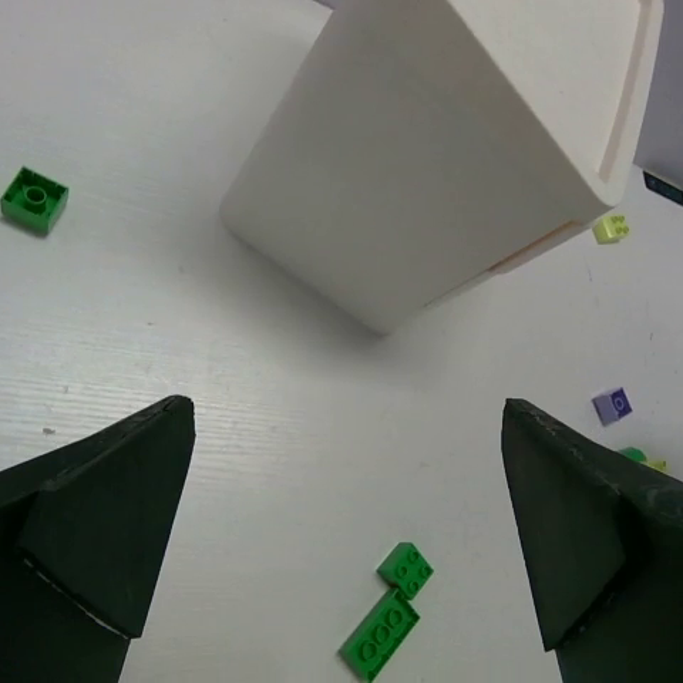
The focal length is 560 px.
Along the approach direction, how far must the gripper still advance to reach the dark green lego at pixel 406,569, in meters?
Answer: 0.063 meters.
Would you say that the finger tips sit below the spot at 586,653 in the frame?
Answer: No.
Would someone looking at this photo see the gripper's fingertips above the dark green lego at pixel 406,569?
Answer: Yes.
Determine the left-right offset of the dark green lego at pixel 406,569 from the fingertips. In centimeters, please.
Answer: Close to 3.8 centimeters right.
